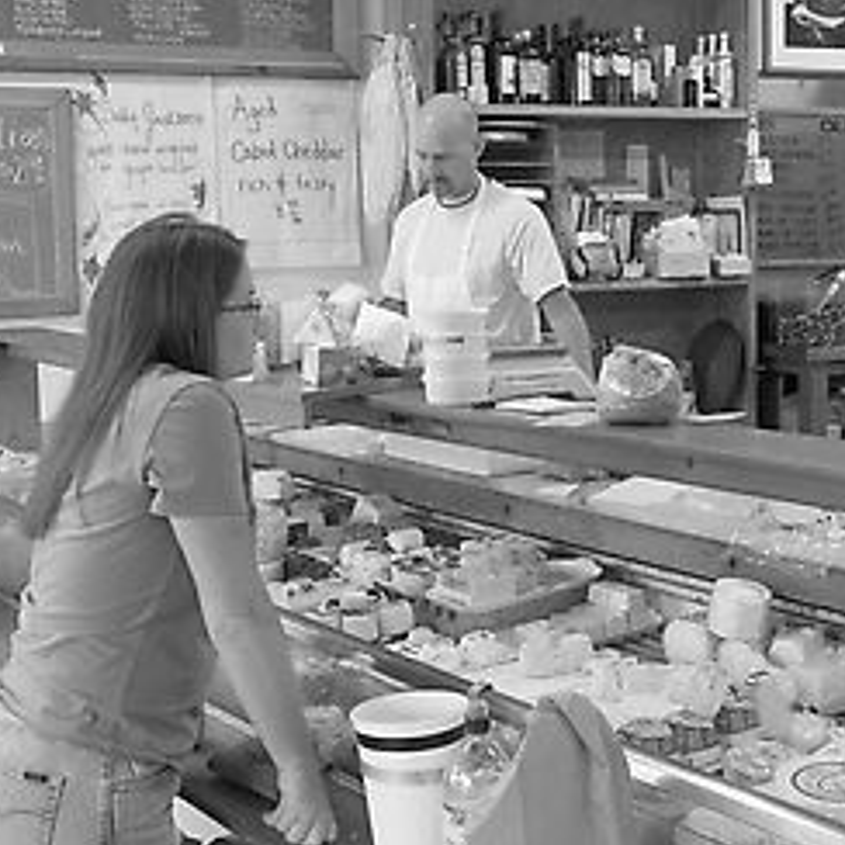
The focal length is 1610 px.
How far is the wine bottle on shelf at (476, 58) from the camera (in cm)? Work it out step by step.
Opposite edges: (478, 12), (476, 107)
Real span ≈ 30.1 cm
Apparent span = √((478 − 476)² + (107 − 12)²) = 95 px
Depth = focal length × real span / apparent span = 1610 × 30.1 / 95 = 510.1 cm
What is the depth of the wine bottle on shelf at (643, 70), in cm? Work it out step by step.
Opposite edges: (640, 25), (646, 106)
Real span ≈ 27.5 cm
Apparent span = √((646 − 640)² + (106 − 25)²) = 81 px
Depth = focal length × real span / apparent span = 1610 × 27.5 / 81 = 546.6 cm
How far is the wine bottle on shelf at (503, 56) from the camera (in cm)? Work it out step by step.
Opposite edges: (503, 11), (505, 103)
Real span ≈ 29.7 cm
Apparent span = √((505 − 503)² + (103 − 11)²) = 92 px
Depth = focal length × real span / apparent span = 1610 × 29.7 / 92 = 519.8 cm
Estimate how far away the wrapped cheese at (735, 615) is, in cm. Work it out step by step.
Opposite edges: (740, 578), (740, 643)
Real span ≈ 10.1 cm
Apparent span = 643 − 578 = 65 px
Depth = focal length × real span / apparent span = 1610 × 10.1 / 65 = 250.2 cm
